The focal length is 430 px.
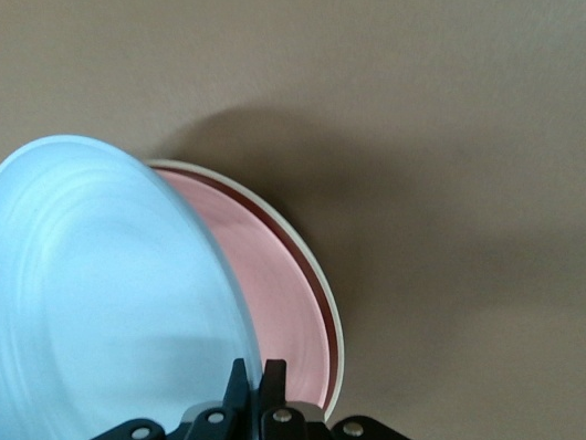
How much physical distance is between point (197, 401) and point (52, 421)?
9.3 centimetres

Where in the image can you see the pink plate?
(275, 281)

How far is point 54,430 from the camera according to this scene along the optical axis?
22.2 centimetres

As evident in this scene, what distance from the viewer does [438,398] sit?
23.3 cm

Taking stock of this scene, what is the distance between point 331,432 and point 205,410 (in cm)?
3.7

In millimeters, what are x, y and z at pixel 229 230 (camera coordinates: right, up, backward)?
(-32, -5, -216)

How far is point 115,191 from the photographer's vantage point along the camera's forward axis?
0.185m

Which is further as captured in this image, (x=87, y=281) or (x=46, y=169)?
(x=87, y=281)

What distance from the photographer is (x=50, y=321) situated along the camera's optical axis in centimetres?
22.3

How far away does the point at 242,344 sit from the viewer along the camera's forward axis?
0.146m

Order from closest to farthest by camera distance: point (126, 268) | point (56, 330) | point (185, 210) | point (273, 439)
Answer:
point (273, 439), point (185, 210), point (126, 268), point (56, 330)

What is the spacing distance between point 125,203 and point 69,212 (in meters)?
0.035

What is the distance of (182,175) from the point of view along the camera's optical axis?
8.42 inches

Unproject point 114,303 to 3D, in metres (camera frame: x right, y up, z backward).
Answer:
(-0.087, -0.041, -0.206)

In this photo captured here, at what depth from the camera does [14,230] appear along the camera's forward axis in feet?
0.682

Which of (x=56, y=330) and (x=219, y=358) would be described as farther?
(x=56, y=330)

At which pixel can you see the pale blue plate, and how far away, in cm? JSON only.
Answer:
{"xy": [98, 304], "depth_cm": 21.0}

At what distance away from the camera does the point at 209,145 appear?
0.233 metres
